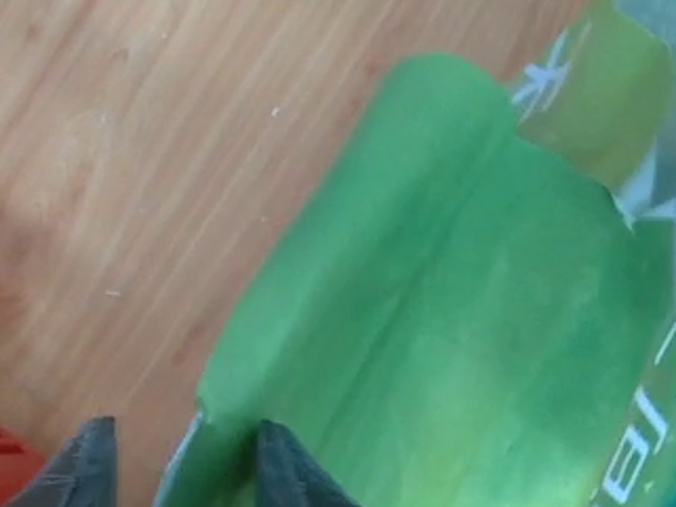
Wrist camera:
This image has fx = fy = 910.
Q1. How much distance lies between the spot at pixel (266, 167) and the spot at pixel (34, 118), point to point in m? Format: JSON
A1. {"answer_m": 0.126}

Q2. Compared with the spot at pixel (611, 409), is the spot at pixel (266, 167) closer to the camera? Format: JSON
A2. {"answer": false}

Q3. What's the range from the camera to the spot at pixel (262, 314) in m? Format: JSON
A3. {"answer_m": 0.142}

Q4. What is the range offset of the spot at pixel (51, 22) behind the spot at pixel (272, 392) in m? Format: JSON
A4. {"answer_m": 0.321}

Q5. Let me know the depth of the spot at pixel (74, 261). Give it in m. Format: JSON
A5. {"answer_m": 0.441}

Q6. Camera-to-spot at pixel (34, 118) range in m? Format: JSON
A6. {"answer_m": 0.455}

Q7. Let me check the distance from the spot at pixel (74, 261) to the spot at pixel (262, 314). Give it in m. Format: JSON
A7. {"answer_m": 0.321}

